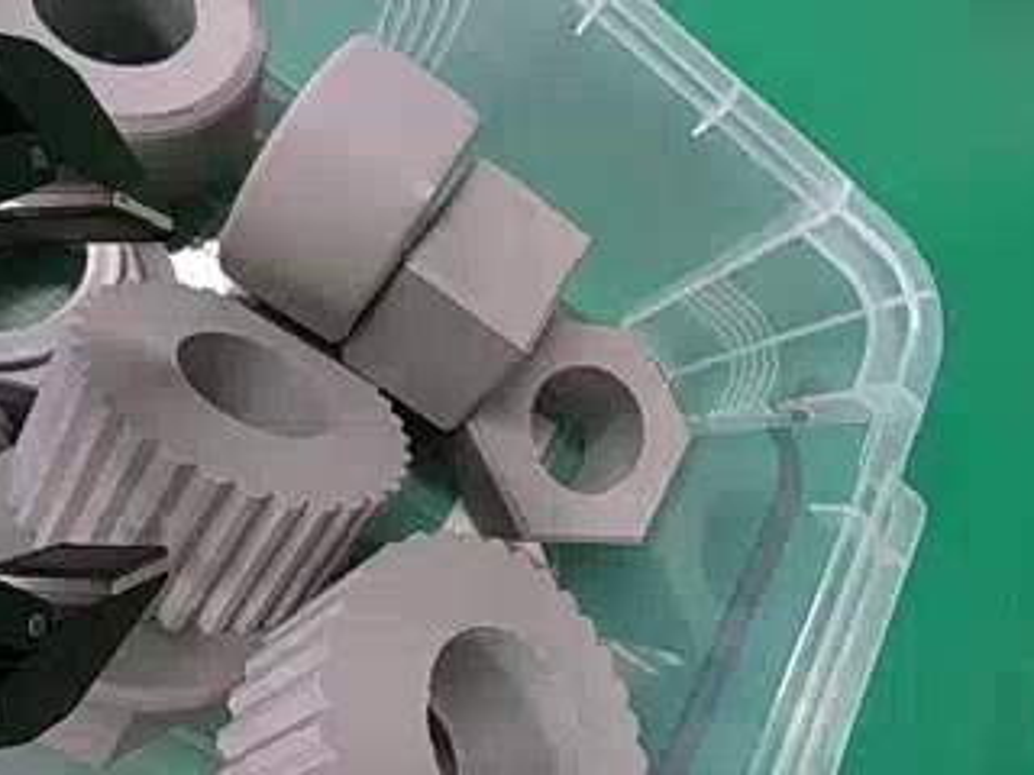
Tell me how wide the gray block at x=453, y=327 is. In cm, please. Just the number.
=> 4.7
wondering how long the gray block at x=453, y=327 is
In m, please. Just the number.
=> 0.083
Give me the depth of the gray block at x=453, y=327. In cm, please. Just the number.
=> 22.2
